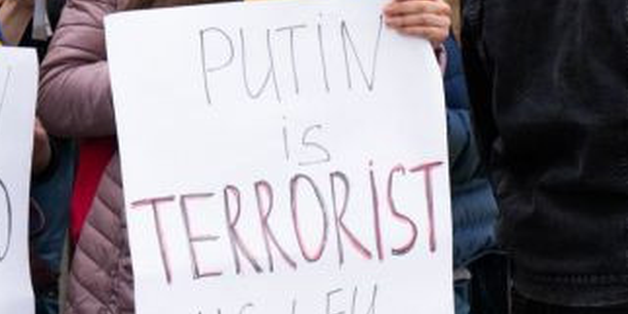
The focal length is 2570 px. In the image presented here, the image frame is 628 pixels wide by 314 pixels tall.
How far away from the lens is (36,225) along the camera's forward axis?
5.09 m

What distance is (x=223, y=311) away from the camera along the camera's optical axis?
4495mm

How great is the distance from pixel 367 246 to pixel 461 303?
0.69 m

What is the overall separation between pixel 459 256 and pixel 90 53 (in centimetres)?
102

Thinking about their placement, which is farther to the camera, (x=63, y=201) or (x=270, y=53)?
(x=63, y=201)

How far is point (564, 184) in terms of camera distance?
4372 mm

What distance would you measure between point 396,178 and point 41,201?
9.63ft

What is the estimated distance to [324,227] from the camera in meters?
4.60

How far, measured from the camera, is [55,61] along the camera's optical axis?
470 cm

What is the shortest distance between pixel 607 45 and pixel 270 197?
2.21ft

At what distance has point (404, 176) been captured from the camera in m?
4.67

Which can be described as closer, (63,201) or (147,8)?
(147,8)

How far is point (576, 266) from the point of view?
14.3ft

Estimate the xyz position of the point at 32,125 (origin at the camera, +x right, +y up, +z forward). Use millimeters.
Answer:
(-520, 58, 4749)

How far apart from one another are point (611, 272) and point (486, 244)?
1.12 m

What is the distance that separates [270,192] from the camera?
4549 millimetres

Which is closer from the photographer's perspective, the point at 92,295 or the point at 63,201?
the point at 92,295

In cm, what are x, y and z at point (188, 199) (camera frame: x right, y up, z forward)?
(-22, -7, 447)

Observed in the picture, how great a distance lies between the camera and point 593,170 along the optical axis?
4.32 meters

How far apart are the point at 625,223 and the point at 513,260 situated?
0.30 m

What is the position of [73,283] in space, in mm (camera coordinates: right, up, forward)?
(-432, -227, 4609)
